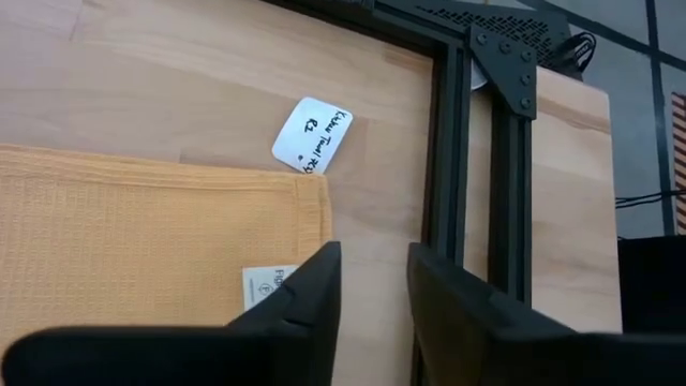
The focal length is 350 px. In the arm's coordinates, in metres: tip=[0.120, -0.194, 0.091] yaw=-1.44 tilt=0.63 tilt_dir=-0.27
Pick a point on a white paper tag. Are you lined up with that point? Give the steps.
White paper tag: at (313, 136)
Where the gripper would land if lowered straight down: (315, 260)
Gap right in the image ~ -0.003 m
Gap up in the image ~ 0.076 m
Image right, in the arm's axes = (cos(yaw), sin(yaw)) = (cos(-1.44), sin(-1.44)) = (0.130, -0.991)
Image up, in the arm's axes = (-sin(yaw), cos(yaw)) = (0.991, 0.130)
Move = gap right * image right + gap up * image up = -0.003 * (0.130, -0.991) + 0.076 * (0.991, 0.130) = (0.075, 0.013) m
New position = tip + move = (0.120, -0.194) + (0.075, 0.013) = (0.195, -0.181) m
Length of the move = sqrt(0.075**2 + 0.013**2) = 0.076 m
Lined up (within 0.02 m)? 0.076 >= 0.02, so no
